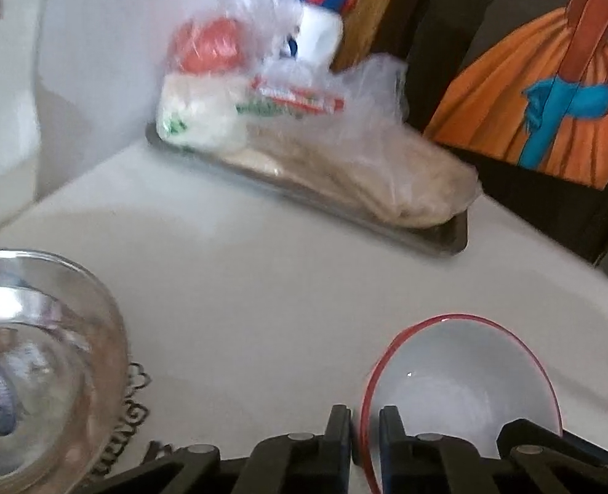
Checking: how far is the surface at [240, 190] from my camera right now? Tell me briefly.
It's about 380 millimetres away.
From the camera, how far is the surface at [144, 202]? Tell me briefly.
The surface at [144, 202] sits about 338 millimetres away.
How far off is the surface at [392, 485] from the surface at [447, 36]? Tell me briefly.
Just about 756 millimetres.
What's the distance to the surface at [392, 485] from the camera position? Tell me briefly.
Roughly 93 millimetres.
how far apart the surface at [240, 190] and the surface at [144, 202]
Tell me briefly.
Straight line: 82 millimetres.
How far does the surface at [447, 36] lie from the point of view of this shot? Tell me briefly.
Somewhere near 690 millimetres.
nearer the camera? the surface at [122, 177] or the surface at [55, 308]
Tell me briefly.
Closer: the surface at [55, 308]
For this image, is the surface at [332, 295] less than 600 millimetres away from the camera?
yes
